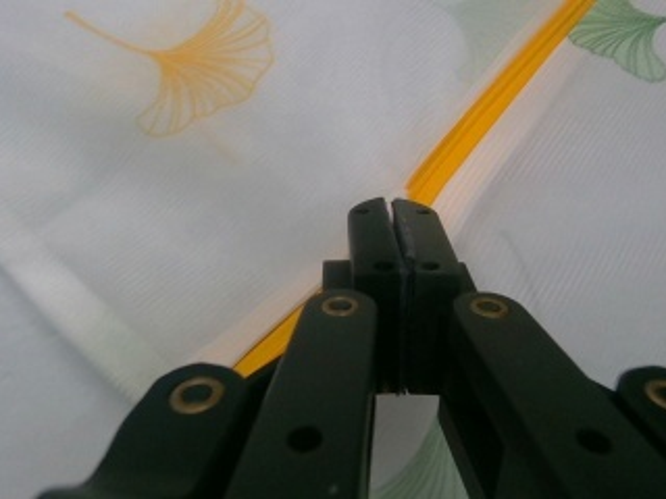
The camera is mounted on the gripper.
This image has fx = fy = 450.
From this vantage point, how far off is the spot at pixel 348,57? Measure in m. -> 0.145
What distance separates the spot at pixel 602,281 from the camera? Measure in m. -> 0.112
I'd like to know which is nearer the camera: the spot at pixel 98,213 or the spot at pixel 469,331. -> spot at pixel 469,331
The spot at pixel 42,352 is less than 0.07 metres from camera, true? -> No
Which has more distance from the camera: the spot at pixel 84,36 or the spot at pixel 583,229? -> spot at pixel 84,36
